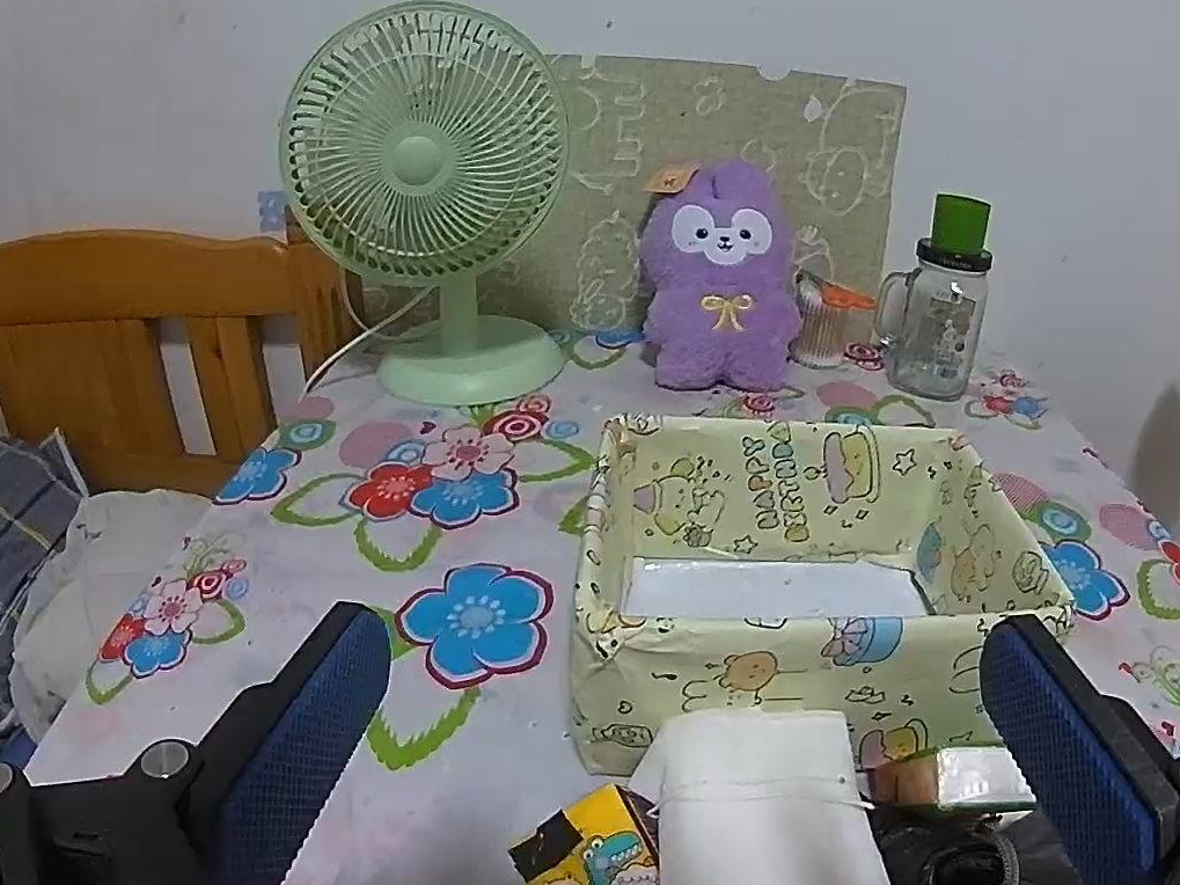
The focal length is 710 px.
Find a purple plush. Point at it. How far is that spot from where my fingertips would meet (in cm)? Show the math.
Where the fingertips would meet: at (679, 591), depth: about 13.1 cm
Purple plush: at (716, 241), depth: about 62.3 cm
Forward = object depth - fingertip depth = 62.3 - 13.1 = 49.2 cm
Right of the fingertips: about 3.2 cm
Down from the fingertips: about -18.0 cm
Distance = sqrt(forward^2 + right^2 + down^2) = sqrt(49.2^2 + 3.2^2 + (-18.0)^2) = 52.5 cm
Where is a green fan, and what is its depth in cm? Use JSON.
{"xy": [426, 121], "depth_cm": 43.9}
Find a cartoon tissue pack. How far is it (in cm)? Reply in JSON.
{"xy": [587, 863], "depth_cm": 20.6}
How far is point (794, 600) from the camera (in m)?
0.372
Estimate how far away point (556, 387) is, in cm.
61.9
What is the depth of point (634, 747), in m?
0.260
